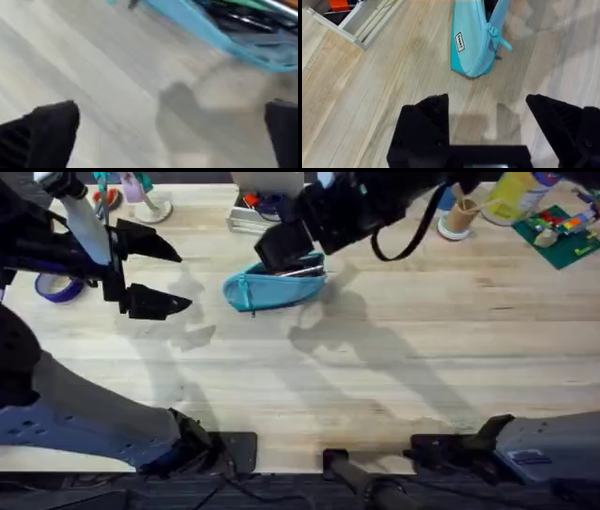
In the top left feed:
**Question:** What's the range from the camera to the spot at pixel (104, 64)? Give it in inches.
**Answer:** approx. 17 in

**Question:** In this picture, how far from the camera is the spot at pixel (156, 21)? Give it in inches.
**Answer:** approx. 17 in

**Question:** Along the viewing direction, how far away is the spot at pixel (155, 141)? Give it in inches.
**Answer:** approx. 17 in

